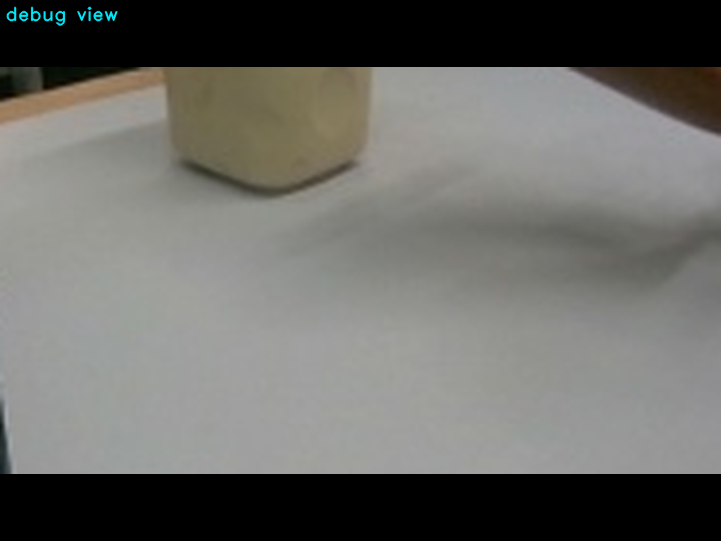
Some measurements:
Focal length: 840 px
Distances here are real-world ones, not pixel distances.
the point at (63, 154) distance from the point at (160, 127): 62 mm
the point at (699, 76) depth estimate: 315 mm
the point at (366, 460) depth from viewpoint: 239 mm
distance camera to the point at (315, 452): 242 mm
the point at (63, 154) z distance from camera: 437 mm
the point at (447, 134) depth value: 492 mm
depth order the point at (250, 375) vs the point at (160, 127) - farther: the point at (160, 127)
